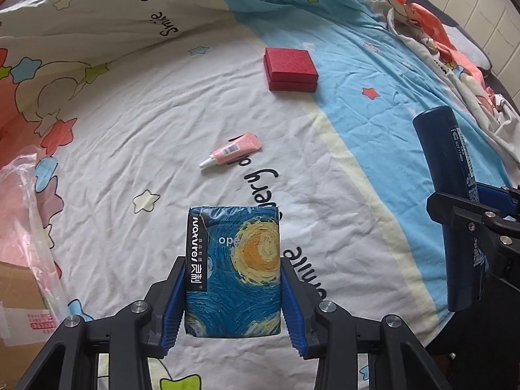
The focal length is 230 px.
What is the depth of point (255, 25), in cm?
36.1
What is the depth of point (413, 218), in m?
0.229
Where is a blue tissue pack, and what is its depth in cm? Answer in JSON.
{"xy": [233, 270], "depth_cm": 10.0}
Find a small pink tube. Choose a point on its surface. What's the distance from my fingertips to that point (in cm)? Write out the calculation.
Where the fingertips would meet: pixel (231, 264), depth ~ 13.1 cm
Small pink tube: pixel (231, 150), depth ~ 25.5 cm
Ahead = object depth - fingertip depth = 25.5 - 13.1 = 12.4 cm
Right of the fingertips ~ 0.0 cm
Down from the fingertips ~ -9.5 cm
Total distance = sqrt(ahead**2 + right**2 + down**2) = sqrt(12.4**2 + 0.0**2 + (-9.5)**2) = 15.6 cm
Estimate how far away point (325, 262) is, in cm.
22.1
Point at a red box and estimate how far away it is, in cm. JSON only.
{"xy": [290, 69], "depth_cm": 27.0}
